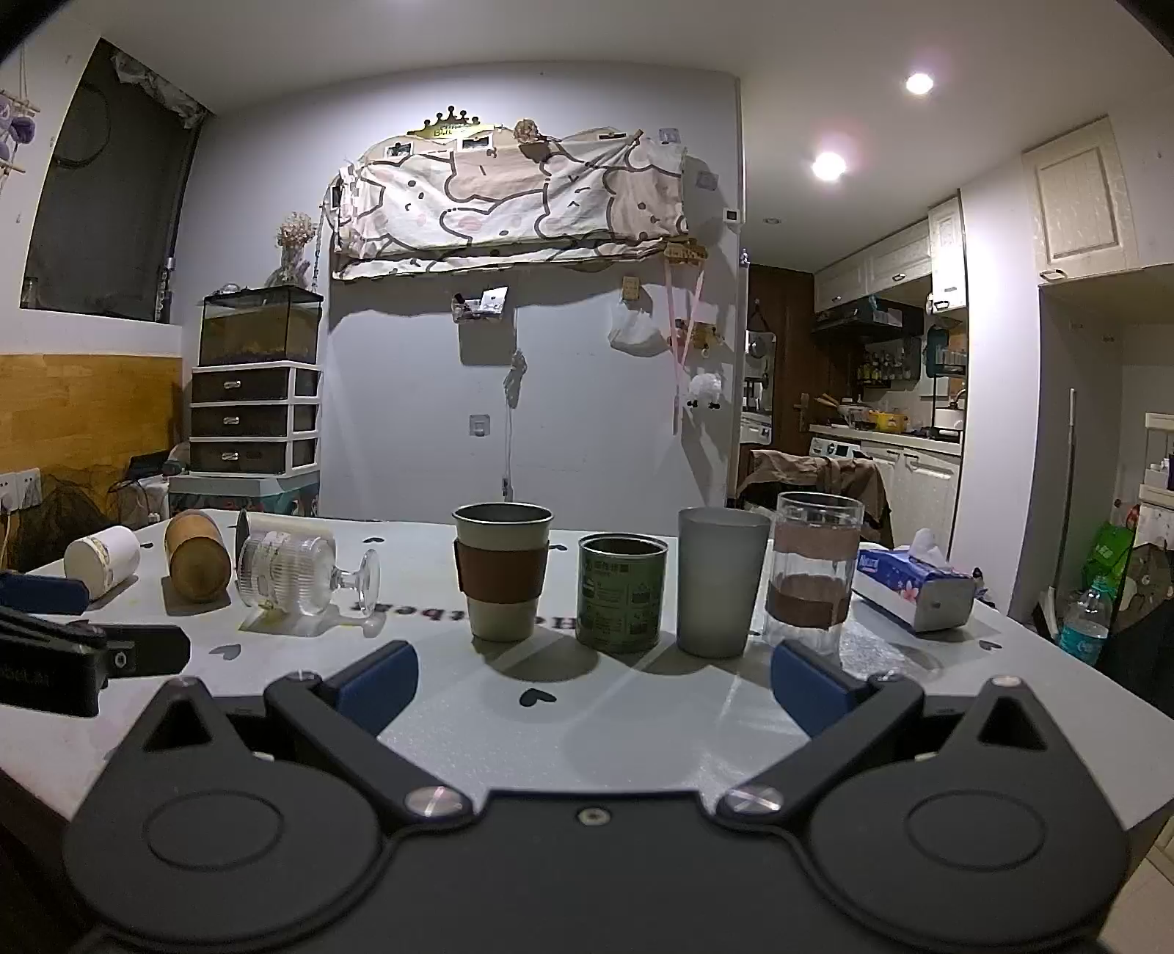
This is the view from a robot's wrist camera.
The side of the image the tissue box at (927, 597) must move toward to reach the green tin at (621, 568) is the left.
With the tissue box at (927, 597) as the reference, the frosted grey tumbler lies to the left in the picture.
